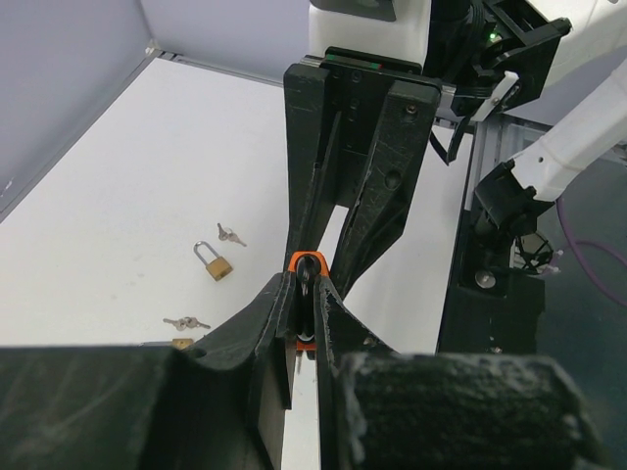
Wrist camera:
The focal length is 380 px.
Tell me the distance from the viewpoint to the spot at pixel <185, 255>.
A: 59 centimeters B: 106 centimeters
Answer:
A
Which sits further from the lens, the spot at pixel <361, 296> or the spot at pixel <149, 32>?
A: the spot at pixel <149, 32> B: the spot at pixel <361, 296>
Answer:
A
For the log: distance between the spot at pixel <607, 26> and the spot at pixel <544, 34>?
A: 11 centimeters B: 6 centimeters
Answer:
B
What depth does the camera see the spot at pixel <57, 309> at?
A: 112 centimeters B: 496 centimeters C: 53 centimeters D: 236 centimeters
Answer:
C
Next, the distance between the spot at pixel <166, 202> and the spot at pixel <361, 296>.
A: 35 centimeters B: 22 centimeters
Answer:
A
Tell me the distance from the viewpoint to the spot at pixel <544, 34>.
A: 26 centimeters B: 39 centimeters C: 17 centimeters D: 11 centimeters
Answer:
A
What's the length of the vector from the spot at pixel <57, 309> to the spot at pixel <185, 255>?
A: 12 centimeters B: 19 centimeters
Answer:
B
